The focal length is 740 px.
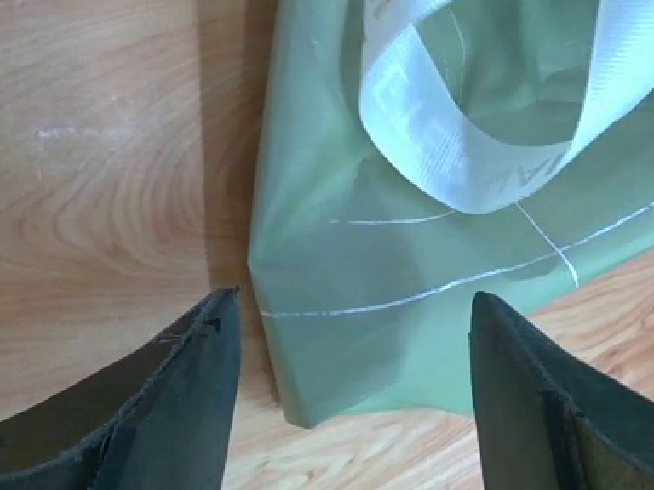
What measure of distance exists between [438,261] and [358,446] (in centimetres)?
7.8

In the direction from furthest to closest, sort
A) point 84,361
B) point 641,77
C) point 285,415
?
point 285,415
point 84,361
point 641,77

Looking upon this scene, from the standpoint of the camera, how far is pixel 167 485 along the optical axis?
0.09 m

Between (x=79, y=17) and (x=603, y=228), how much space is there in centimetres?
12.7

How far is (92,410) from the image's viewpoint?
0.09 m

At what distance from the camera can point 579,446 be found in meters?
0.08

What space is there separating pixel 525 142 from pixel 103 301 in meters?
0.10

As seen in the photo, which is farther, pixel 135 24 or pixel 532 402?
pixel 135 24

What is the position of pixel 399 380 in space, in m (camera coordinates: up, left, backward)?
(-0.032, -0.018, -0.178)

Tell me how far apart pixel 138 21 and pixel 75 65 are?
1.7cm

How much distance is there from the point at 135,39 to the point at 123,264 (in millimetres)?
50

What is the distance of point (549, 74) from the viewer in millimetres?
173

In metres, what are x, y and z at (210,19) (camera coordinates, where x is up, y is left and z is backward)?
(0.052, 0.027, -0.168)

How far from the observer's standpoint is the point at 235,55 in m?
0.17

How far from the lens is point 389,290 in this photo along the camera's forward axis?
0.566 feet

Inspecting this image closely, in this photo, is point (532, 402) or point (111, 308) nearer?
point (532, 402)

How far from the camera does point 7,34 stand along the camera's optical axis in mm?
143

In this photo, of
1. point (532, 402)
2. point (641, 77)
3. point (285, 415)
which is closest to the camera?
point (532, 402)

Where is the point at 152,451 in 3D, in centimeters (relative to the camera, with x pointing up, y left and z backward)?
(-2.3, 2.0, -8.5)

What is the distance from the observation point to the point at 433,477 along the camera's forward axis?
0.25 m

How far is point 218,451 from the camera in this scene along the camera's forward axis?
0.419 feet

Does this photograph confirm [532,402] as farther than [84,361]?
No

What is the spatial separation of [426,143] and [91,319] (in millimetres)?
84
